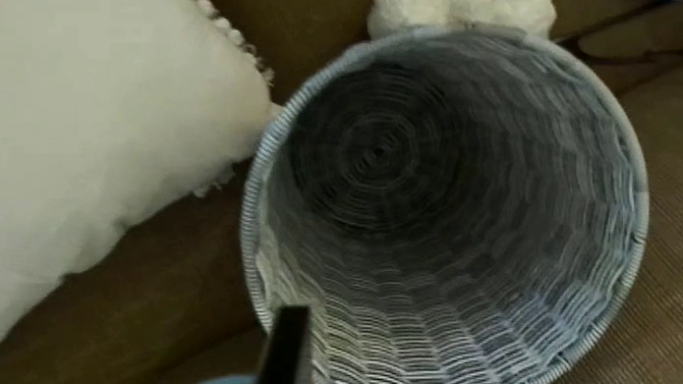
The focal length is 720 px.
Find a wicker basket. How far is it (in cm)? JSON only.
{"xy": [445, 226], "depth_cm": 73.2}
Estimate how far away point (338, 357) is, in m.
0.532
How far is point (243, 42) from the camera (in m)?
0.632
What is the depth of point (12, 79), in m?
0.477
